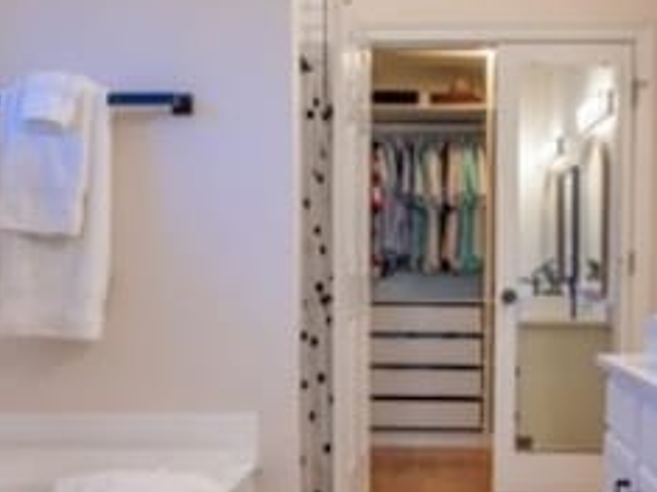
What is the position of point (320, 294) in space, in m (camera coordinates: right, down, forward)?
(-0.01, 0.19, 2.98)

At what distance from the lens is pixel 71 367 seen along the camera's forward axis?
7.76 feet

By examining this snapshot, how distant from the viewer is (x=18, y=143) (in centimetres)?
222

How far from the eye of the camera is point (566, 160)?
348cm

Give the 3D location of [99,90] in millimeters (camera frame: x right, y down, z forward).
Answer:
(-572, -391, 2242)

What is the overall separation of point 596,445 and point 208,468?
206 cm

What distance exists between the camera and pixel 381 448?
4408 millimetres

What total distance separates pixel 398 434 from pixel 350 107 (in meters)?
2.12

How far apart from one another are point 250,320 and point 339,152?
894 mm

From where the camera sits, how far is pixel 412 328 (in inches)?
175

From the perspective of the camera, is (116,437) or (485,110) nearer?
(116,437)

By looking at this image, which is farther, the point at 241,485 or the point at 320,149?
the point at 320,149

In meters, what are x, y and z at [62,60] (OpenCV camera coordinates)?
(-0.70, -0.49, 2.37)

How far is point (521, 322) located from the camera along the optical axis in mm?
3497

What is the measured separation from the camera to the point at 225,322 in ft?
7.53

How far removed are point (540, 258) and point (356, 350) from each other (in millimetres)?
934

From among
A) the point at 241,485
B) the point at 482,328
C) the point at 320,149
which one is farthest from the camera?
the point at 482,328

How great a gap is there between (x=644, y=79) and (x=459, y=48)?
31.2 inches

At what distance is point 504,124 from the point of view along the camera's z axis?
11.3 ft

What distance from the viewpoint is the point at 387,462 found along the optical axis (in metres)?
4.17

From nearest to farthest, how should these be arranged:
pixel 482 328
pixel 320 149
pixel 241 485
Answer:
pixel 241 485, pixel 320 149, pixel 482 328

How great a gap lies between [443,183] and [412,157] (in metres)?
0.23

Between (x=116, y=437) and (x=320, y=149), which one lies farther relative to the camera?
(x=320, y=149)
